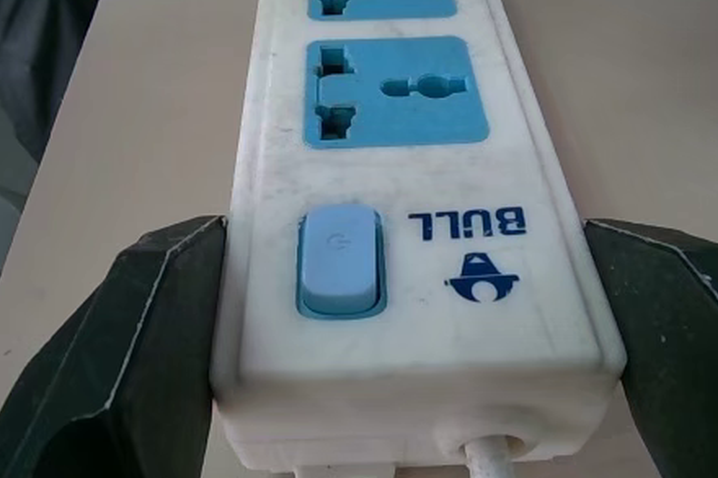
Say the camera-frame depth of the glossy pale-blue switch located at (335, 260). 89 mm
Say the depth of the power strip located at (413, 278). 90 mm
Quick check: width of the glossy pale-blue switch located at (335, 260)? 12 mm
